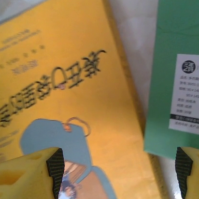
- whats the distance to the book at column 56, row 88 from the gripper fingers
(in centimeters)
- About 7.1 cm
